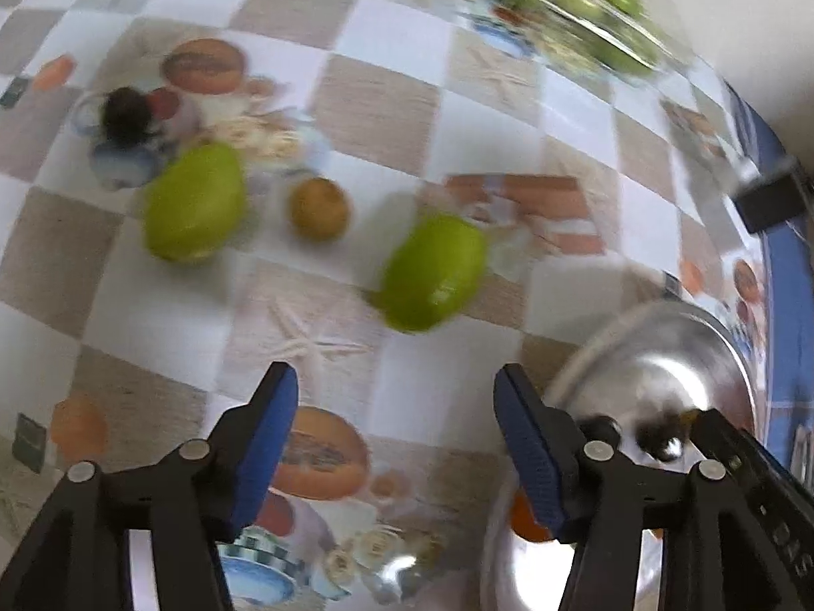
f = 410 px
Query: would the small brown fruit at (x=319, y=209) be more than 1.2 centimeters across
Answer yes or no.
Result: Yes.
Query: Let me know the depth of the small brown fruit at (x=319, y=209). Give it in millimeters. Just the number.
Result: 161
